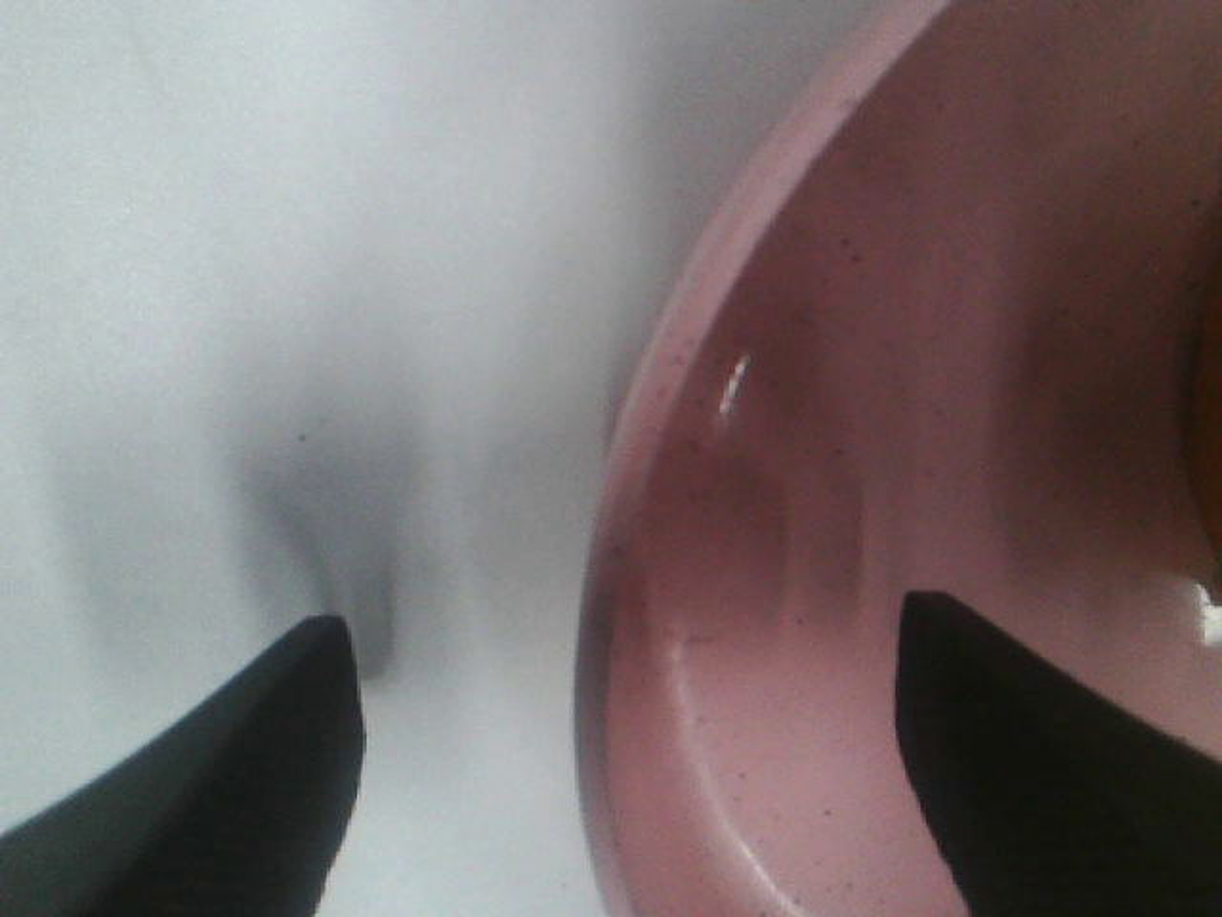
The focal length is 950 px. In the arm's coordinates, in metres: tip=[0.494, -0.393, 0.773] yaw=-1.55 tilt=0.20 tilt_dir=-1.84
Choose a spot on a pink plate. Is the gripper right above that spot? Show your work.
Pink plate: pixel (896, 383)
Where the gripper would land: (587, 597)
Offset right in the picture ≈ 0.040 m
Offset up in the picture ≈ 0.033 m
Picture right, in the arm's axes = (cos(yaw), sin(yaw)) = (cos(-1.55), sin(-1.55)) = (0.021, -1.000)
Picture up, in the arm's axes = (-sin(yaw), cos(yaw)) = (1.000, 0.021)
Move = offset right × picture right + offset up × picture up = 0.040 × (0.021, -1.000) + 0.033 × (1.000, 0.021) = (0.034, -0.039) m
New position = tip + move = (0.494, -0.393) + (0.034, -0.039) = (0.528, -0.432) m
Length of the move = √(0.034² + (-0.039)²) = 0.052 m
Lined up (within 0.02 m)? 0.052 ≥ 0.02, so no
